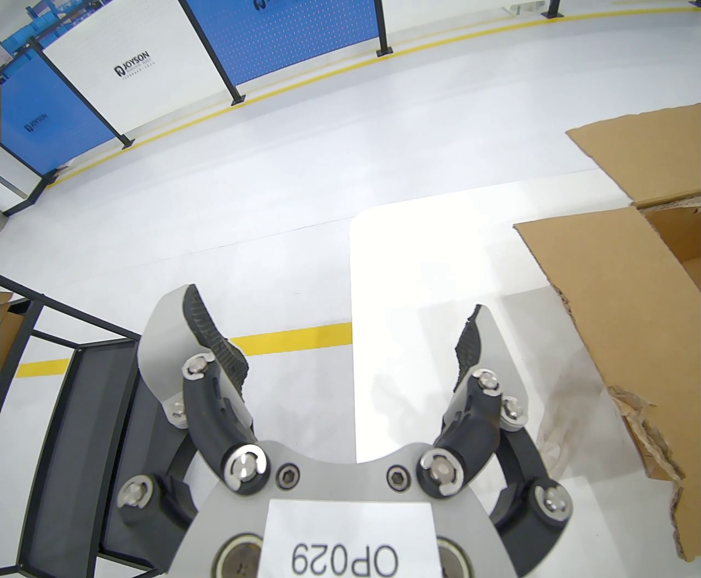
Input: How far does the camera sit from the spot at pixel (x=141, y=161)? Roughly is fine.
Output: 2.3 metres
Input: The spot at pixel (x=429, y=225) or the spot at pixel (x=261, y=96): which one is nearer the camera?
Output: The spot at pixel (x=429, y=225)
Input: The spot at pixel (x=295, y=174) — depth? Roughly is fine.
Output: 1.6 metres
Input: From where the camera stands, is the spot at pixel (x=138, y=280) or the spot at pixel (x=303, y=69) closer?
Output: The spot at pixel (x=138, y=280)
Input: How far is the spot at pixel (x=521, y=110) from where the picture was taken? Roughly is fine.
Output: 1.4 metres
